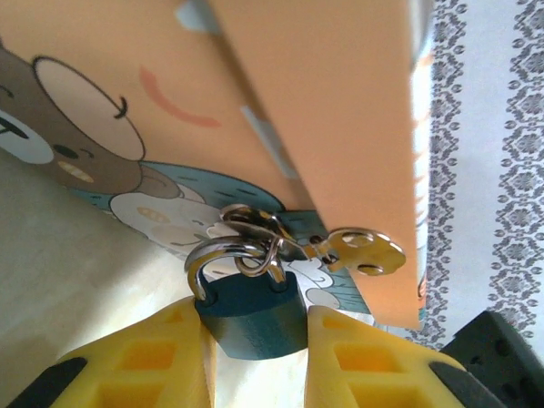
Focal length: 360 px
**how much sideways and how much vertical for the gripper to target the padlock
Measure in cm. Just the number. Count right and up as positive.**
-0.1, 1.3

